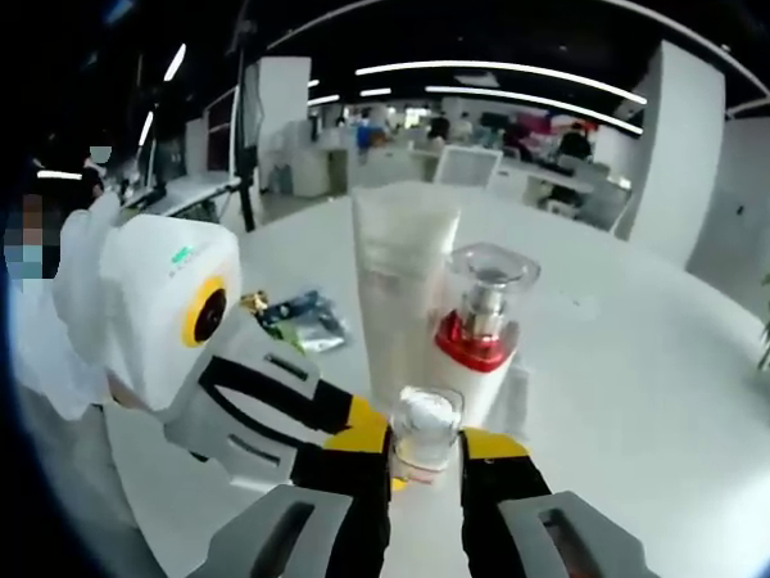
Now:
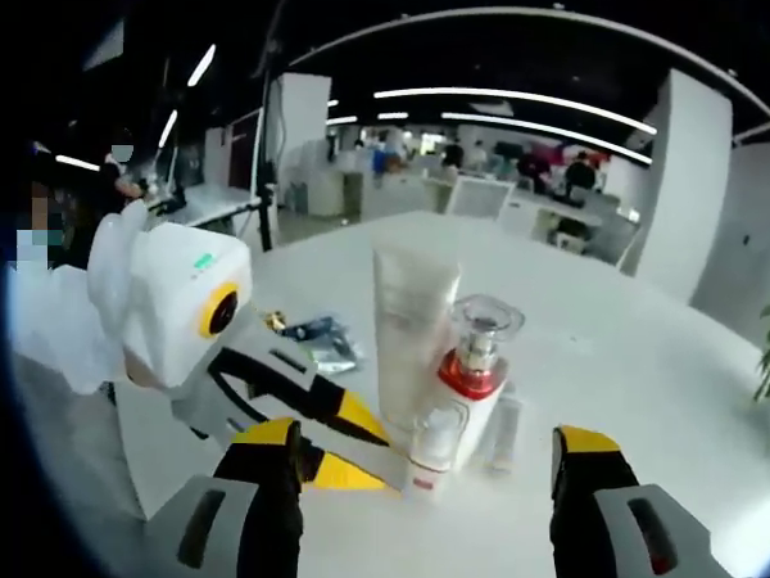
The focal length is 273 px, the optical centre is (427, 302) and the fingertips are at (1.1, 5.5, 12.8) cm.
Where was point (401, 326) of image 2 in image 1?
[388, 287]
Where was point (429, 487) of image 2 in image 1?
[428, 482]
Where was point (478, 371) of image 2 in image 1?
[485, 336]
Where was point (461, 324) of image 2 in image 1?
[464, 276]
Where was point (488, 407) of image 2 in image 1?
[498, 378]
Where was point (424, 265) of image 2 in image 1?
[412, 210]
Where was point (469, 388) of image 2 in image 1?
[475, 358]
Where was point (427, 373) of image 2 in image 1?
[423, 341]
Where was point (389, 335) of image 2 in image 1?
[375, 298]
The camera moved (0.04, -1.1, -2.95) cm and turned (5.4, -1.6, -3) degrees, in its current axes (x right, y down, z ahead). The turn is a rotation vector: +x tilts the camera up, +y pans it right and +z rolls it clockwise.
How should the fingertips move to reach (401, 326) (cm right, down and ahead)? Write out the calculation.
In image 1: (388, 287)
Lens distortion: small
With the camera's turn undone = (388, 287) rotated by (-5.4, 1.6, 3) degrees = (396, 311)
Shift in y = 311 − 326 = -15 px
Pixels from centre = 311 − 302 = 9 px
Depth = (focal length × move down − pixels from centre × move ahead) ÷ shift = (273 × (-1.1) − 9 × (-2.95)) ÷ (-15) = (-300.3 − (-26.55)) ÷ (-15) = -273.75 ÷ (-15) = 18.2 cm
Right of the camera = (x − centre x) × depth ÷ focal length = (401 − 427) × 18.2 ÷ 273 = -1.7 cm
Down from the camera = (y − centre y) × depth ÷ focal length = (326 − 302) × 18.2 ÷ 273 = 1.6 cm
From the fingertips = (right, down, depth) − fingertips = (-1.7, 1.6, 18.2) − (1.1, 5.5, 12.8) = (-2.8, -3.9, 5.4) cm
Between the fingers? no
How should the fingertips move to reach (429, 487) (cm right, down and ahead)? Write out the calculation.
In image 1: (428, 482)
Lens distortion: too large to triangulate
Depth ≈ 16.2 cm
Right of the camera ≈ 0.1 cm
Down from the camera ≈ 13.1 cm
From the fingertips = (right, down, depth) − fingertips = (0.1, 13.1, 16.2) − (1.1, 5.5, 12.8) = (-1.0, 7.6, 3.4) cm
Between the fingers? no
